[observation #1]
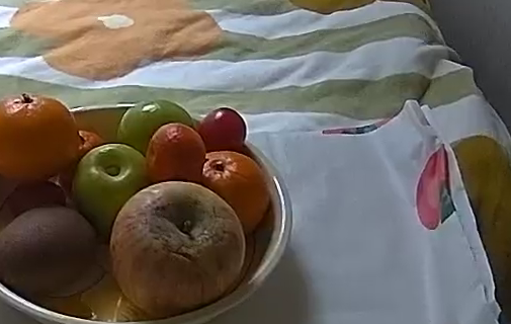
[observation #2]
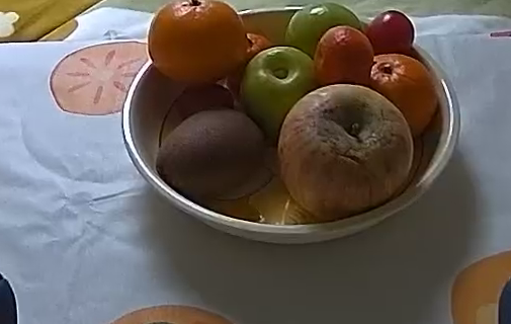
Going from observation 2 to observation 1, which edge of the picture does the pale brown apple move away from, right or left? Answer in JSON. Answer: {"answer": "right"}
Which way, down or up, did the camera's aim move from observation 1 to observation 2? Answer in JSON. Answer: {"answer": "down"}
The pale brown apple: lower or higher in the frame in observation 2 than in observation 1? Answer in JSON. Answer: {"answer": "higher"}
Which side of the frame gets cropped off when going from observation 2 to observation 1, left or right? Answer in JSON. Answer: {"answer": "left"}
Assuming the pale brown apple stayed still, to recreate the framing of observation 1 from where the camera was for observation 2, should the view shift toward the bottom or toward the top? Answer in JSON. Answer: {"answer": "toward the top"}
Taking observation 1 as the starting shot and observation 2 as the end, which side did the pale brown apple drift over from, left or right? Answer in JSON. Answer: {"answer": "left"}
